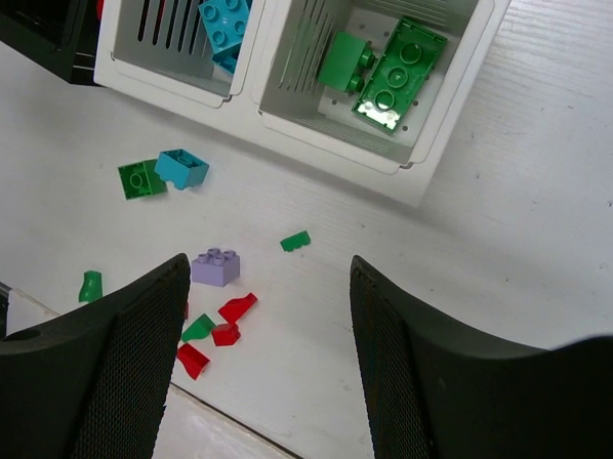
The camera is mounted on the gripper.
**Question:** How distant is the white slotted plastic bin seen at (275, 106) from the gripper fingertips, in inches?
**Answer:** around 3.8 in

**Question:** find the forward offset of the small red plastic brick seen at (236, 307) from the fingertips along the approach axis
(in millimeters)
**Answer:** around 87 mm

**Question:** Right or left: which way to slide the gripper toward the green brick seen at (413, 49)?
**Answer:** right

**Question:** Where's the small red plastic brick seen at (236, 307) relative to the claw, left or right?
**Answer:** left

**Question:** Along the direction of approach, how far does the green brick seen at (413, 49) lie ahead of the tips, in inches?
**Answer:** around 6.3 in

